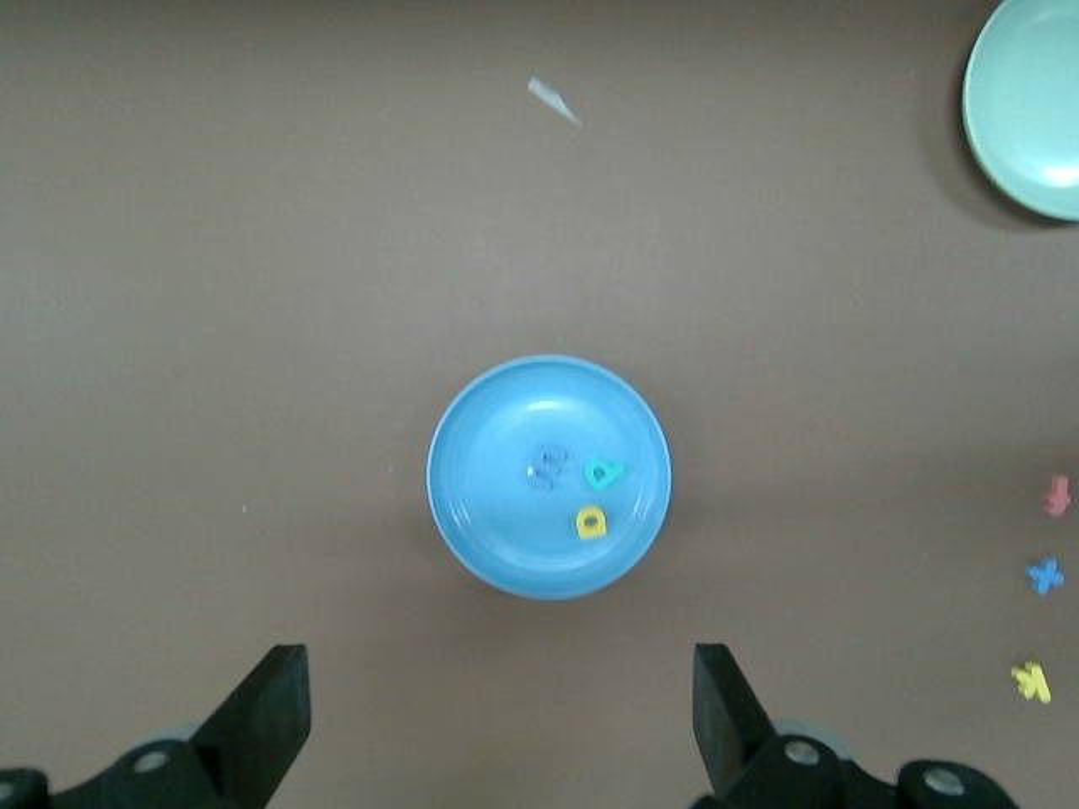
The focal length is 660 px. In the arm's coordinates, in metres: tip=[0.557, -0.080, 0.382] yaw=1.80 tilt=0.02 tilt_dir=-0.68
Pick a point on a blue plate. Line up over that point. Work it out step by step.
Blue plate: at (548, 439)
Where the gripper would land: (538, 441)
Offset right in the picture ≈ 0.009 m
Offset up in the picture ≈ 0.002 m
Picture right, in the arm's axes = (cos(yaw), sin(yaw)) = (cos(1.80), sin(1.80)) = (-0.227, 0.974)
Picture up, in the arm's axes = (-sin(yaw), cos(yaw)) = (-0.974, -0.227)
Move = offset right × picture right + offset up × picture up = 0.009 × (-0.227, 0.974) + 0.002 × (-0.974, -0.227) = (-0.004, 0.008) m
Target = tip + move = (0.557, -0.080) + (-0.004, 0.008) = (0.553, -0.072) m
Distance to move = √((-0.004)² + 0.008²) = 0.009 m
Lined up before the move (within 0.02 m)? 0.009 < 0.02, so yes
